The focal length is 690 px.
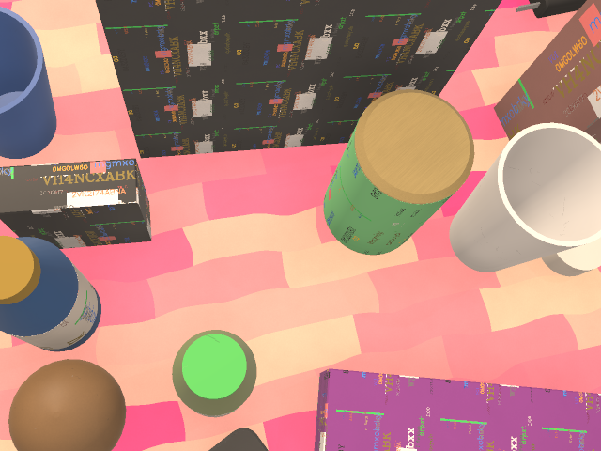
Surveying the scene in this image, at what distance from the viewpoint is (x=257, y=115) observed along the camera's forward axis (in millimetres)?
430

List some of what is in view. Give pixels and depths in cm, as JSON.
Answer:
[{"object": "can", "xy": [397, 170], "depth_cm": 36.0}, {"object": "bottle", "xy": [32, 292], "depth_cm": 33.1}, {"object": "box", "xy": [75, 202], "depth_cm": 37.7}]

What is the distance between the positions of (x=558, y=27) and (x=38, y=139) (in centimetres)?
39.8

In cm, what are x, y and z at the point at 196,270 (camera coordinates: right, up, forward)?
(-6.9, -2.9, 45.7)

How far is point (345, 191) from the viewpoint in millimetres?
404

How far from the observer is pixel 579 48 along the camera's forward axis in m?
0.403

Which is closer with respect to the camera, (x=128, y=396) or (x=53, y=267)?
(x=53, y=267)

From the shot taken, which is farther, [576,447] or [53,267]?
[576,447]

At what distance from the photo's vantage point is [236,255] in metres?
0.463

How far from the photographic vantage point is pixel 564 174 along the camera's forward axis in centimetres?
41.9

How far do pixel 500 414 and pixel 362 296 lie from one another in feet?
0.374

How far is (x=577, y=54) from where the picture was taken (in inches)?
16.04

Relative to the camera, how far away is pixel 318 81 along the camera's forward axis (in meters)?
0.396

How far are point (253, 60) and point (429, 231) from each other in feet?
0.621

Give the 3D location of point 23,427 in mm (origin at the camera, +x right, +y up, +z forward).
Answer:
(-147, -106, 366)

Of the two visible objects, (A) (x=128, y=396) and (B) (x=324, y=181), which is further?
(B) (x=324, y=181)

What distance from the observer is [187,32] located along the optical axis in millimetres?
331

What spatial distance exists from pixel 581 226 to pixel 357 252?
0.143m
